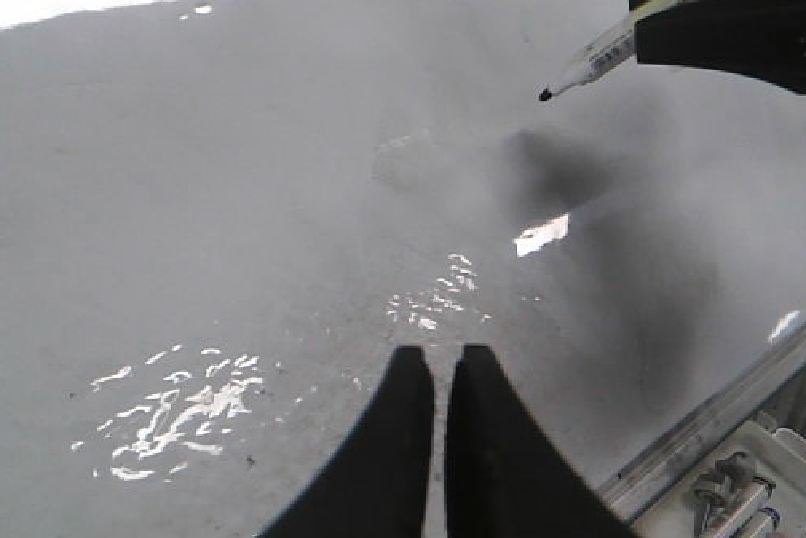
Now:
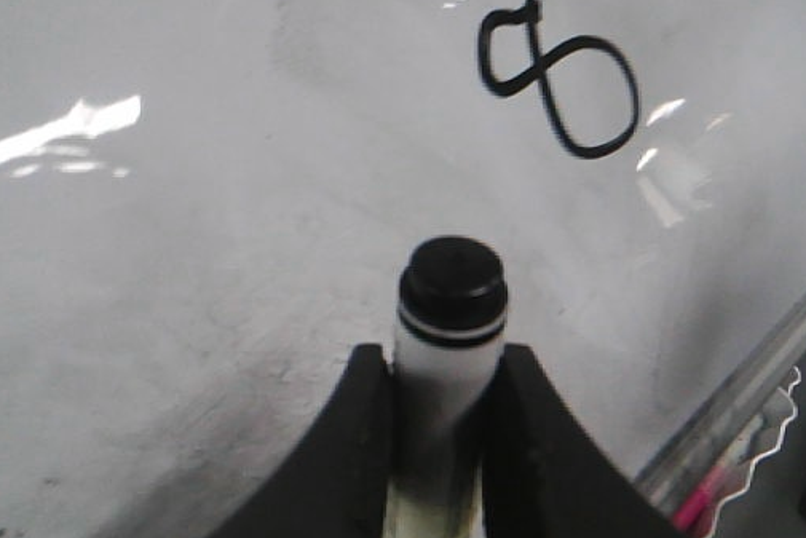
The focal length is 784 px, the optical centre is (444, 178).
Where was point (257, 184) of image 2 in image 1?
[368, 236]
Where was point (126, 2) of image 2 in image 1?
[306, 152]
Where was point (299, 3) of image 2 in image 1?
[383, 150]
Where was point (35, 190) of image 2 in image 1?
[273, 232]
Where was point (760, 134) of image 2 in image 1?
[702, 227]
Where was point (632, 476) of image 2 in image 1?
[634, 454]
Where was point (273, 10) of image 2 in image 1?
[371, 154]
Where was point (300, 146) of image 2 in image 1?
[388, 219]
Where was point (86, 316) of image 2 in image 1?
[295, 292]
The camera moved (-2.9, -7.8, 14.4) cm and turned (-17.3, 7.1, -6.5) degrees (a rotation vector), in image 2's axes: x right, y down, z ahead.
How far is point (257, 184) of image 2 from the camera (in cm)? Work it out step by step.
In image 1: (368, 236)
Lens distortion: small
Corrected for the turn = (368, 236) rotated by (17.3, -7.1, 6.5) degrees = (272, -20)
Parallax in y = -20 - 184 = -204 px
Pixels from centre = -20 - 178 = -198 px
Depth = (focal length × move down - pixels from centre × move ahead) / parallax = (784 × (-7.8) - (-198) × 14.4) / (-204) = (-6115.2 - (-2851.2)) / (-204) = -3264 / (-204) = 16.0 cm
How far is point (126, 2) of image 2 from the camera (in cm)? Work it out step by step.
In image 1: (306, 152)
Lens distortion: small
Corrected for the turn = (306, 152) rotated by (17.3, -7.1, 6.5) degrees = (209, -123)
Parallax in y = -123 - 2 = -125 px
Pixels from centre = -123 - 178 = -301 px
Depth = (focal length × move down - pixels from centre × move ahead) / parallax = (784 × (-7.8) - (-301) × 14.4) / (-125) = (-6115.2 - (-4334.4)) / (-125) = -1780.8 / (-125) = 14.2 cm
